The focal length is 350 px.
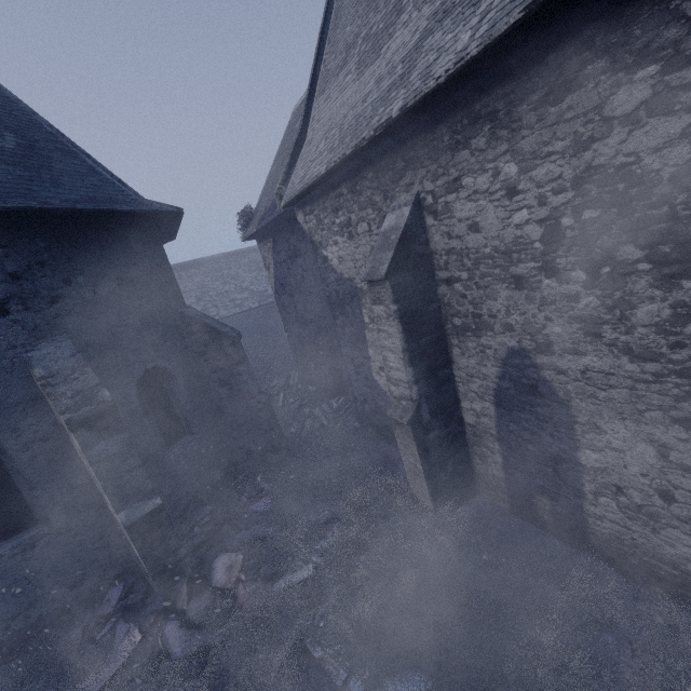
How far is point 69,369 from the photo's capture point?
222 inches

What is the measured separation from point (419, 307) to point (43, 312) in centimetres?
638

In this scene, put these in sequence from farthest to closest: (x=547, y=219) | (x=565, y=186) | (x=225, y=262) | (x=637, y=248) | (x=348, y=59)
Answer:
(x=225, y=262) > (x=348, y=59) > (x=547, y=219) > (x=565, y=186) > (x=637, y=248)

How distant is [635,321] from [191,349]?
27.6 ft

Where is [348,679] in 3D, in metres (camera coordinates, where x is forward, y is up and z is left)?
(4.57, -4.42, -0.04)

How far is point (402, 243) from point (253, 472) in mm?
7333

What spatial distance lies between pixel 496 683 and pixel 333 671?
6.63 feet

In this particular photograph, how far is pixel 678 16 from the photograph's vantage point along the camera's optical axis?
8.89 feet

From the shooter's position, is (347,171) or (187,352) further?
(187,352)

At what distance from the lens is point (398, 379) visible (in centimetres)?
605

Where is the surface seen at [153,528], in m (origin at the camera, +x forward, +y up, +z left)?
(5.79, -3.07, 3.21)

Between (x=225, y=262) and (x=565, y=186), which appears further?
(x=225, y=262)

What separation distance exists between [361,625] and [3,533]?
6151 millimetres

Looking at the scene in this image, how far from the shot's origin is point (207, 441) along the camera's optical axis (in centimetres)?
862

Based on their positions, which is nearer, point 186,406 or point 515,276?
point 515,276

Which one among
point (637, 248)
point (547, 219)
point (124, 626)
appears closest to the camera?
point (637, 248)

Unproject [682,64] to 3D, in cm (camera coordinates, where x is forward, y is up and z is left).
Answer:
(278, 226, -271)

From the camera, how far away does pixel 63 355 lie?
5.75 m

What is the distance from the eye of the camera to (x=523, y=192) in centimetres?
418

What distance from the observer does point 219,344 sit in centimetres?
857

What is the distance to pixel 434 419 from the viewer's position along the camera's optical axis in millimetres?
6262

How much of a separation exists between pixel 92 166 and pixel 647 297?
10.2 meters

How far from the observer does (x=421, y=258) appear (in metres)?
5.69
